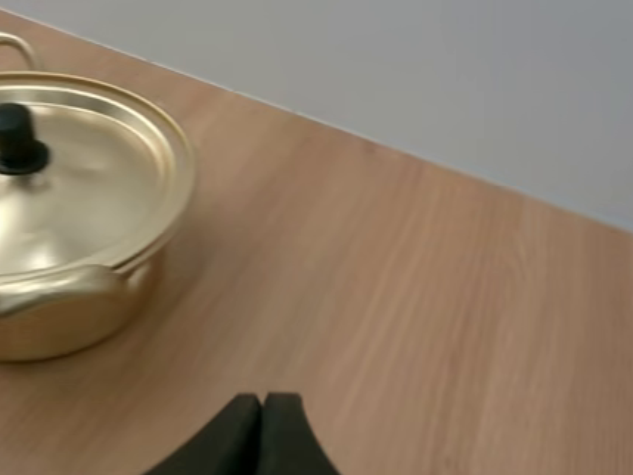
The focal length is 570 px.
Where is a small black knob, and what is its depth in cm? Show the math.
Pixel: (21, 154)
Edges: (4, 104), (25, 173)
Size in the image = sqrt((25 - 4)^2 + (173 - 104)^2) = 72 px
Actual size ≈ 3.2 cm
Depth = focal length * actual size / size in the image = 570 * 3.2 / 72 = 25.3 cm
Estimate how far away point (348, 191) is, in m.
0.418
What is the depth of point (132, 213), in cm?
27.0
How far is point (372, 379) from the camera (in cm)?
30.8
